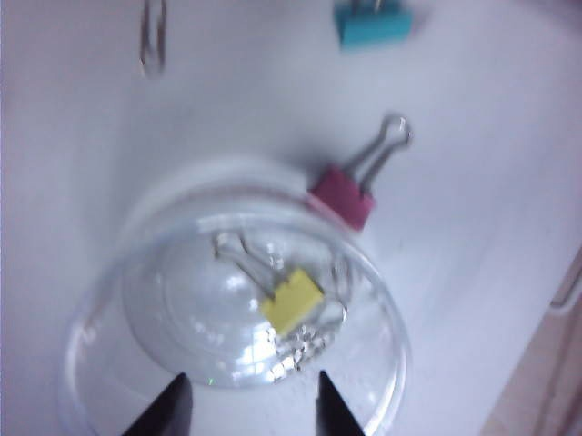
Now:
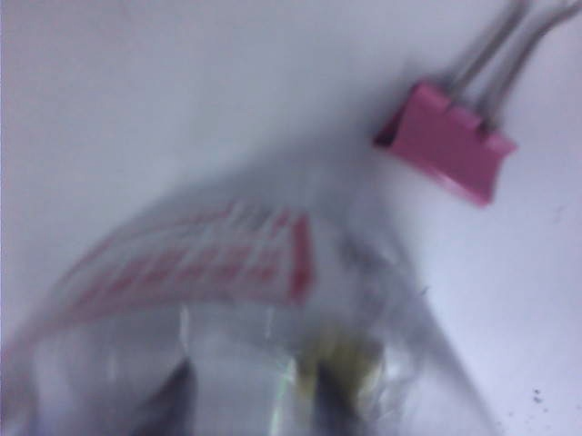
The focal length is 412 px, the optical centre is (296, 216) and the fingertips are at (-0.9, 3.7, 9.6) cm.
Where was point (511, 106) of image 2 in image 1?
[375, 184]
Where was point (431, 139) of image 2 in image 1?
[335, 195]
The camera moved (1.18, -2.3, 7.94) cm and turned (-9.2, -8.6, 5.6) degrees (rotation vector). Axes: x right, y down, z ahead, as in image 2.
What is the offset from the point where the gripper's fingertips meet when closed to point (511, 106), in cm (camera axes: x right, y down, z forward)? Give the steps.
Match in image 1: (375, 184)
Lens distortion: small
Without the rotation = (375, 184) rotated by (9.2, 8.6, -5.6) degrees = (438, 102)
Parallax in x = 438 - 511 = -73 px
Pixels from centre = 438 - 296 = 142 px
Depth = (focal length * move right - pixels from centre * move ahead) / parallax = (412 * 1.18 - 142 * 7.94) / (-73) = (486.16 - 1127.48) / (-73) = -641.32 / (-73) = 8.8 cm
Right of the camera = (x - centre x) * depth / focal length = (511 - 296) * 8.8 / 412 = 4.6 cm
Down from the camera = (y - centre y) * depth / focal length = (106 - 216) * 8.8 / 412 = -2.3 cm
From the fingertips = (right, down, depth) - fingertips = (4.6, -2.3, 8.8) - (-0.9, 3.7, 9.6) = (5.5, -6.0, -0.8) cm
Between the fingers? no
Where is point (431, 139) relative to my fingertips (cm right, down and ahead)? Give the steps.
Match in image 1: (335, 195)
Lens distortion: small
Without the rotation = (335, 195) rotated by (9.2, 8.6, -5.6) degrees = (395, 119)
Parallax in x = 395 - 431 = -36 px
Pixels from centre = 395 - 296 = 99 px
Depth = (focal length * move right - pixels from centre * move ahead) / parallax = (412 * 1.18 - 99 * 7.94) / (-36) = (486.16 - 786.06) / (-36) = -299.9 / (-36) = 8.3 cm
Right of the camera = (x - centre x) * depth / focal length = (431 - 296) * 8.3 / 412 = 2.7 cm
Down from the camera = (y - centre y) * depth / focal length = (139 - 216) * 8.3 / 412 = -1.6 cm
From the fingertips = (right, down, depth) - fingertips = (2.7, -1.6, 8.3) - (-0.9, 3.7, 9.6) = (3.6, -5.3, -1.3) cm
Between the fingers? no
